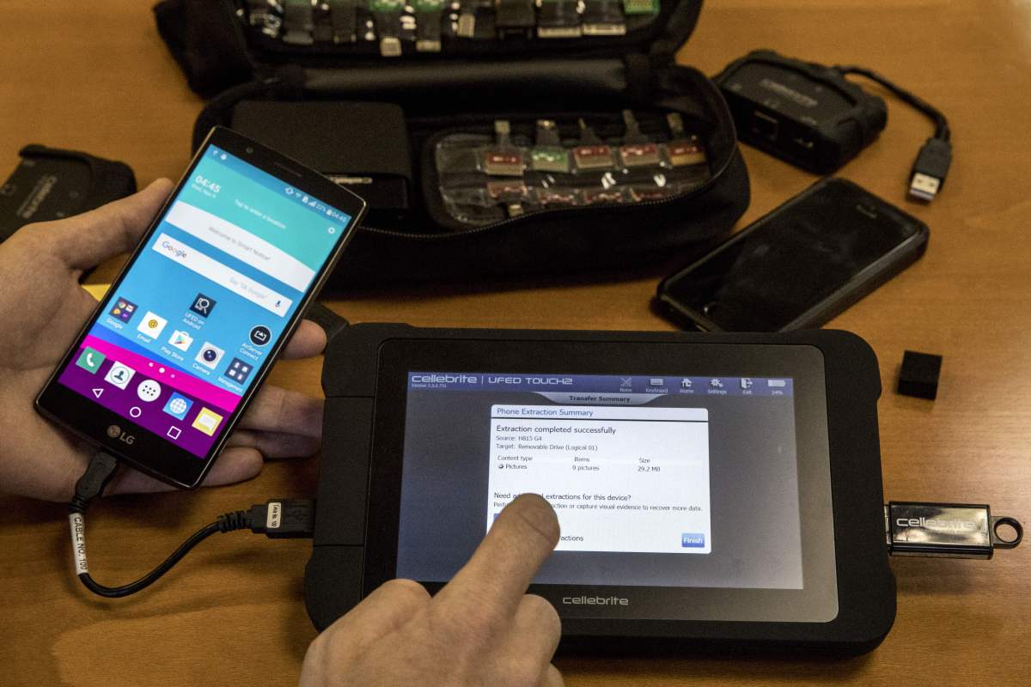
Quick check: how far is the black rugged tablet case seen at column 631, row 636 from the lg smartphone seen at column 203, row 310? -> In the real scene, the black rugged tablet case seen at column 631, row 636 and the lg smartphone seen at column 203, row 310 are separated by 0.23 meters, point to point.
What's the distance to the lg smartphone seen at column 203, row 310 from the camera position? -> The distance between the lens and the lg smartphone seen at column 203, row 310 is 0.65 meters.
Calculate the distance from the usb cable seen at column 233, row 521 to the black adapter box seen at column 799, row 110. -> distance from the usb cable seen at column 233, row 521 to the black adapter box seen at column 799, row 110 is roughly 0.36 meters
open gripper how much for the phone case seen at column 831, row 300? -> To grasp the phone case seen at column 831, row 300, the gripper must open about 0.06 meters.
If I'm looking through this camera, how far away is the cellebrite ufed touch2 device? -> The cellebrite ufed touch2 device lies at roughly 0.61 meters from the camera.
